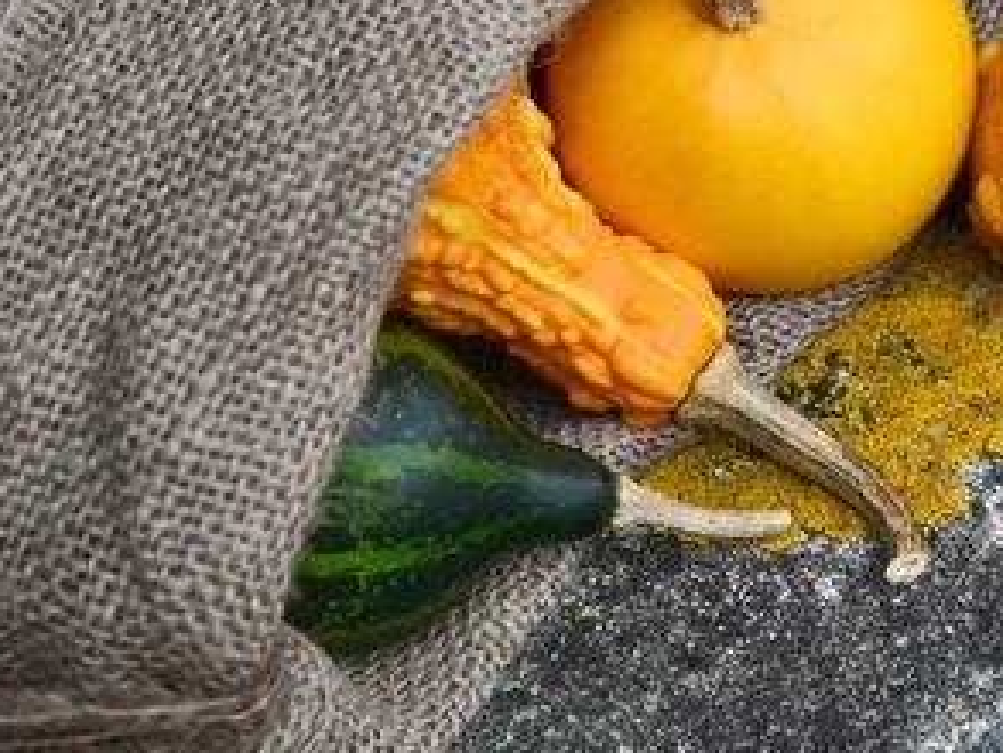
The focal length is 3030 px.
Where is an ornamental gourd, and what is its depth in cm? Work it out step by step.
Position in the image: (604, 313)
Edge pixels: (433, 183), (925, 552)
Size in pixels = sqrt((925 - 433)**2 + (552 - 183)**2) = 615 px
Physical size ~ 10.6 cm
Distance = focal length * physical size / size in pixels = 3030 * 10.6 / 615 = 52.2 cm
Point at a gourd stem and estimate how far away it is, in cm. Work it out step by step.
Position in the image: (802, 453)
Edge pixels: (700, 371), (925, 549)
Size in pixels = sqrt((925 - 700)**2 + (549 - 371)**2) = 287 px
Physical size ~ 5.1 cm
Distance = focal length * physical size / size in pixels = 3030 * 5.1 / 287 = 53.8 cm
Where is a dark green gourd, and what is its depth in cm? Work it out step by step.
Position in the image: (453, 501)
Edge pixels: (316, 528), (782, 511)
Size in pixels = sqrt((782 - 316)**2 + (528 - 511)**2) = 466 px
Physical size ~ 7.8 cm
Distance = focal length * physical size / size in pixels = 3030 * 7.8 / 466 = 50.7 cm
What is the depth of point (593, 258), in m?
0.522
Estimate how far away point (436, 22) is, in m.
0.491
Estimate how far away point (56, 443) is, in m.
0.473
